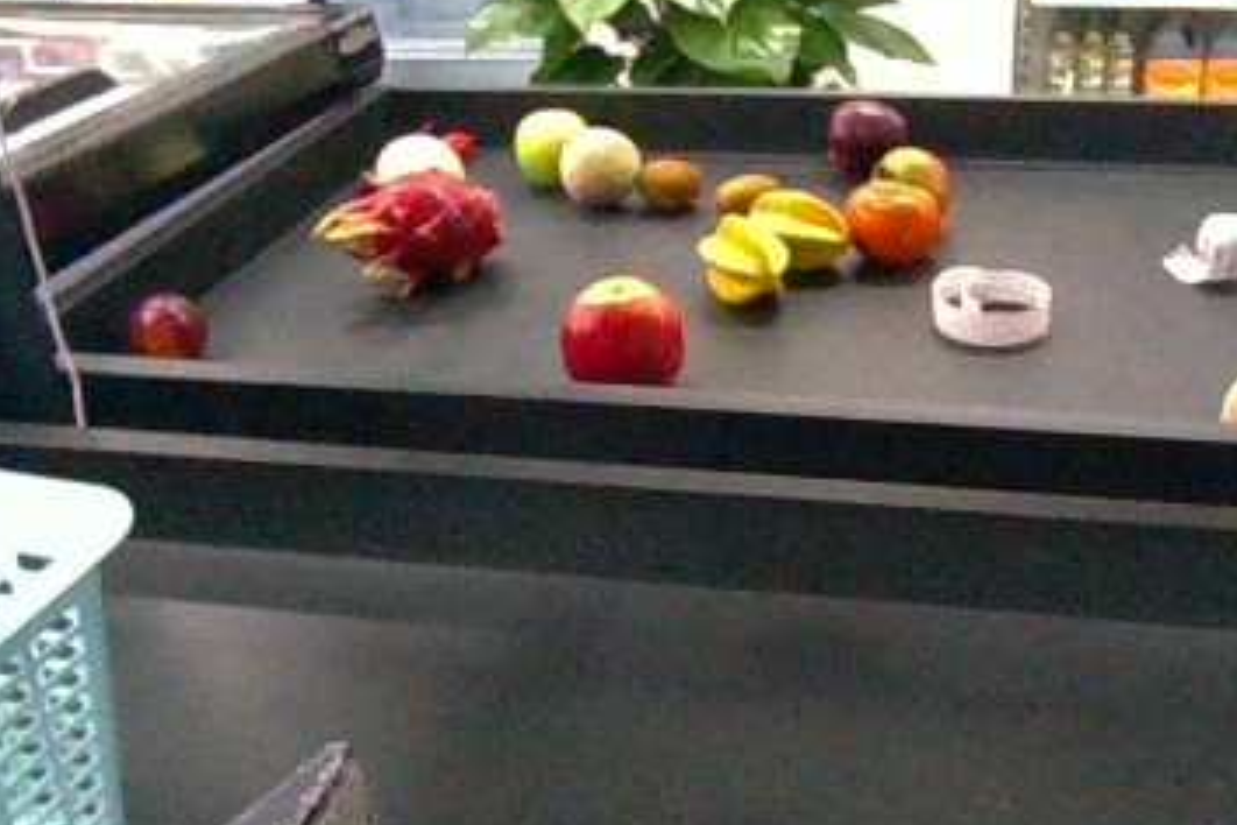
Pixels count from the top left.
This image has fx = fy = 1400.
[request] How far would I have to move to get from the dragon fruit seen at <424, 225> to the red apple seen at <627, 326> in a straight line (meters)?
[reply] It comes to 0.292 meters.
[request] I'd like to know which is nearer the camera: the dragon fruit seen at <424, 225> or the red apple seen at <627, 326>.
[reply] The nearer one is the red apple.
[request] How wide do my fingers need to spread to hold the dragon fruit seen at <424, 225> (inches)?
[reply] 3.5 inches or so.
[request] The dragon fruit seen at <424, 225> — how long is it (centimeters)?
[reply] Best guess, 13.7 centimeters.
